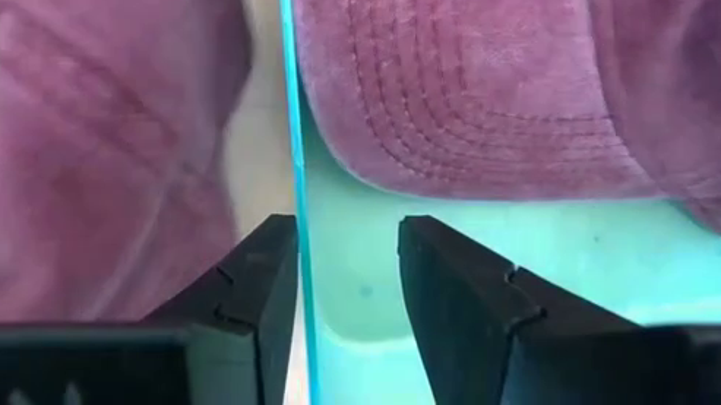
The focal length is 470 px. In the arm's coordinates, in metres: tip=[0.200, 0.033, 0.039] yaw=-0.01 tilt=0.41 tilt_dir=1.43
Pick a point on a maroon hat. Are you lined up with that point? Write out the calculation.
Maroon hat: at (528, 9)
Going straight down, the gripper lands at: (328, 210)
Offset right in the picture ≈ 0.048 m
Offset up in the picture ≈ 0.054 m
Picture right, in the arm's axes = (cos(yaw), sin(yaw)) = (cos(-0.01), sin(-0.01)) = (1.000, -0.010)
Picture up, in the arm's axes = (-sin(yaw), cos(yaw)) = (0.010, 1.000)
Move = offset right × picture right + offset up × picture up = 0.048 × (1.000, -0.010) + 0.054 × (0.010, 1.000) = (0.049, 0.054) m
New position = tip + move = (0.200, 0.033) + (0.049, 0.054) = (0.249, 0.087) m
Length of the move = √(0.049² + 0.054²) = 0.073 m
Lined up (within 0.02 m)? 0.073 ≥ 0.02, so no
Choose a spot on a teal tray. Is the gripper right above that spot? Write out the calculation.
Teal tray: at (626, 252)
Going straight down, the gripper lands at: (328, 210)
Offset right in the picture ≈ 0.103 m
Offset up in the picture ≈ -0.015 m
Picture right, in the arm's axes = (cos(yaw), sin(yaw)) = (cos(-0.01), sin(-0.01)) = (1.000, -0.010)
Picture up, in the arm's axes = (-sin(yaw), cos(yaw)) = (0.010, 1.000)
Move = offset right × picture right + offset up × picture up = 0.103 × (1.000, -0.010) + (-0.015) × (0.010, 1.000) = (0.103, -0.016) m
New position = tip + move = (0.200, 0.033) + (0.103, -0.016) = (0.303, 0.017) m
Length of the move = √(0.103² + (-0.016)²) = 0.104 m
Lined up (within 0.02 m)? 0.104 ≥ 0.02, so no
